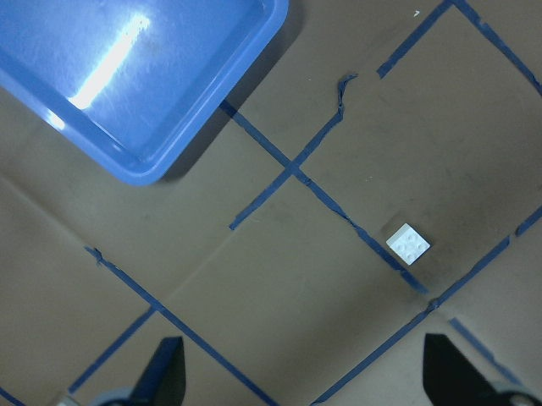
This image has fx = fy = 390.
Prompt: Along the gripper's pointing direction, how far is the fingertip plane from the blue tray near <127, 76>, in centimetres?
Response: It's 28.7 centimetres.

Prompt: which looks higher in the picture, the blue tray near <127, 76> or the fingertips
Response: In the picture, the blue tray near <127, 76> appears higher than the fingertips.

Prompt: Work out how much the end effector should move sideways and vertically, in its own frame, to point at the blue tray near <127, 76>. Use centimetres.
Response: You'd move 17.2 centimetres left and 17.2 centimetres up.

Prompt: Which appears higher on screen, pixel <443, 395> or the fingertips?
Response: In the camera image, the fingertips appear higher than pixel <443, 395>.

